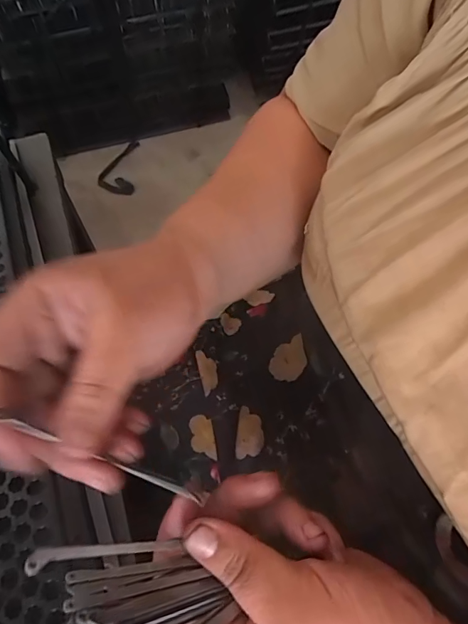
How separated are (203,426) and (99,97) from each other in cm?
104.5

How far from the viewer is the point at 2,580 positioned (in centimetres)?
19.4

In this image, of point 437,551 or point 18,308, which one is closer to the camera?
point 18,308

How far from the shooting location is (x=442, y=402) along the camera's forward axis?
18.3cm

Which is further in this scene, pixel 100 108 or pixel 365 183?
pixel 100 108

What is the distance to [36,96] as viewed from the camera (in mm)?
1038

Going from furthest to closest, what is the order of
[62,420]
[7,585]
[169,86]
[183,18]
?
1. [169,86]
2. [183,18]
3. [7,585]
4. [62,420]

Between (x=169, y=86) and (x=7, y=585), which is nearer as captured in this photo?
(x=7, y=585)

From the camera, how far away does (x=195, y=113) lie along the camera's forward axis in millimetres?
1219

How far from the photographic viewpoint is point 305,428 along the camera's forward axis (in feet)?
0.885

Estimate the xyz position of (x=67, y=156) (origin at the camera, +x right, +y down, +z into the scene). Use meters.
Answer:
(-0.478, -0.444, 1.167)

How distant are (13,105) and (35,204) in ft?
2.692

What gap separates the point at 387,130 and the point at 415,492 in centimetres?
18.3

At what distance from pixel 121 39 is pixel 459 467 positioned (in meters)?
1.160

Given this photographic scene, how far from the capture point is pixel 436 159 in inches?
7.30

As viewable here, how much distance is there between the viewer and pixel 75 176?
1.173m

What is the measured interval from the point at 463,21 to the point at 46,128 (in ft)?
3.842

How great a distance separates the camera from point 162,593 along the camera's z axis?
6.49 inches

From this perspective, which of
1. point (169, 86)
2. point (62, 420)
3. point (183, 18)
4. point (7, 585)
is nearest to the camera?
point (62, 420)

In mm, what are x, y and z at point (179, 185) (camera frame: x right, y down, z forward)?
(-153, -352, 1148)

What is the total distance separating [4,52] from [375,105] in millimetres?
1052

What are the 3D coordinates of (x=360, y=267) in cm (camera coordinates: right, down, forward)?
(6.1, -2.2, 20.6)

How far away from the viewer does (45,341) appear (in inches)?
6.95
